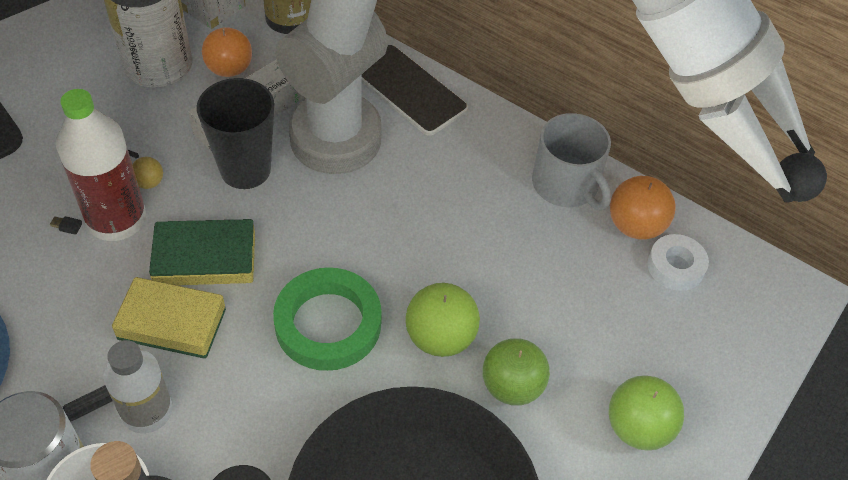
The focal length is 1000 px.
Q1. At what distance from the camera does the sponge at [203, 252] appear?
A1. 1.101 m

Q2. How far from the camera would you say the ball at [147, 172] is?
A2. 1.154 m

Q3. Using depth, how far is the ball at [147, 172] from the sponge at [203, 252]?
A3. 0.131 m

Q4. Compare the depth of the spot at pixel [630, 398] and the spot at pixel [380, 130]; which is closer to the camera?
A4. the spot at pixel [630, 398]

Q5. Checking: how far is the spot at pixel [21, 135] from my camera right now?
A5. 1.212 m

